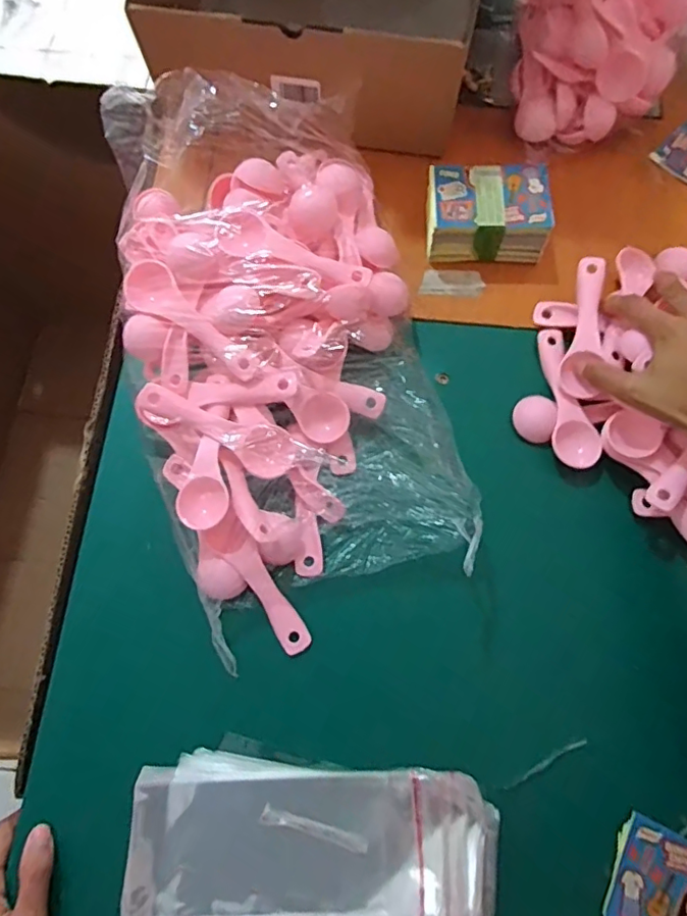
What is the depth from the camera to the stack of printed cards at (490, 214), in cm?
46.2
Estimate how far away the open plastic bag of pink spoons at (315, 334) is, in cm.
40.0
